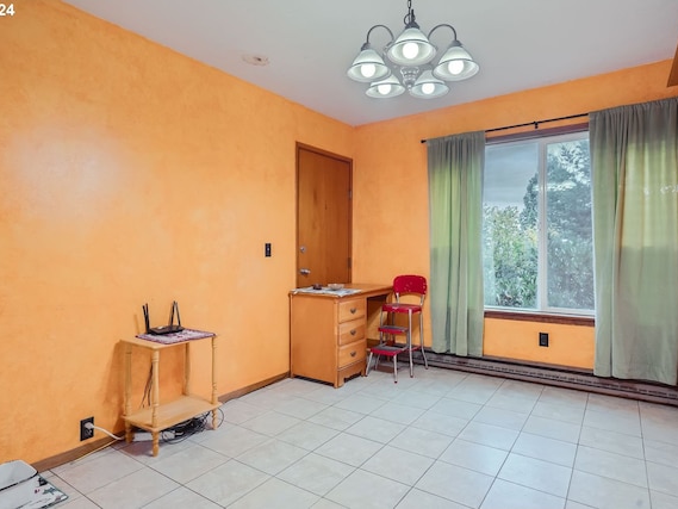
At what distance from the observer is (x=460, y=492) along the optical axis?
1964mm

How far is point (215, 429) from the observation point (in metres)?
2.71

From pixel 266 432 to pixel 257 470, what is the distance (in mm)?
469

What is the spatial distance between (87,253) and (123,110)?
0.94 m

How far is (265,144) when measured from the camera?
357cm

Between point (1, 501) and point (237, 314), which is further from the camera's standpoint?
point (237, 314)

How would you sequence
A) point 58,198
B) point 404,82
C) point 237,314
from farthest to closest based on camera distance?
point 237,314
point 404,82
point 58,198

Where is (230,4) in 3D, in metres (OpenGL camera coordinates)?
(-0.63, 1.46, -2.34)

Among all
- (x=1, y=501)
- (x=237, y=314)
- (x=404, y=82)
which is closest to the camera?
(x=1, y=501)

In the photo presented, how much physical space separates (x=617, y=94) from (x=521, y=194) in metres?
1.06

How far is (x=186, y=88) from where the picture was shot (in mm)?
2940

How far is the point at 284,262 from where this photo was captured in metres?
3.79

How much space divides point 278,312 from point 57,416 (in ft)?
5.96

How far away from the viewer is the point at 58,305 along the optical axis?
2.27 m

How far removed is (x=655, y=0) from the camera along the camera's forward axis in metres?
2.30

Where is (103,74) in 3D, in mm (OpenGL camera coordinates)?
(-1444, 1102, -2464)

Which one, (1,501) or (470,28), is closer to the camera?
(1,501)

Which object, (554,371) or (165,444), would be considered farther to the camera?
(554,371)

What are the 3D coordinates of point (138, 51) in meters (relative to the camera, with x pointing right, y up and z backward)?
(-1.32, 1.33, -2.65)

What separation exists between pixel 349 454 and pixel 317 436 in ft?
1.02

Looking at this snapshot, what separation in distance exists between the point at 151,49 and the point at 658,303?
4.07 m

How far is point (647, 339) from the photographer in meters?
3.04

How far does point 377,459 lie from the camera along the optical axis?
2.30 metres
